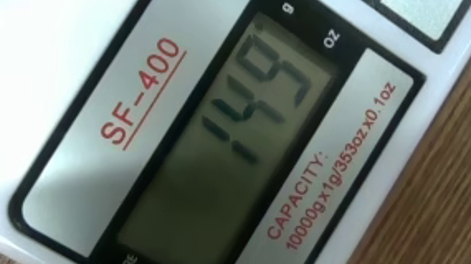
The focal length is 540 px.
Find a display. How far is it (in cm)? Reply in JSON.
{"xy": [190, 215], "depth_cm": 10.4}
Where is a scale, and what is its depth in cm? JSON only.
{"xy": [147, 104], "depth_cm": 10.1}
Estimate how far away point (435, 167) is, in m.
0.129
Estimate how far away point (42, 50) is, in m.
0.097
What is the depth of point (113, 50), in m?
0.099
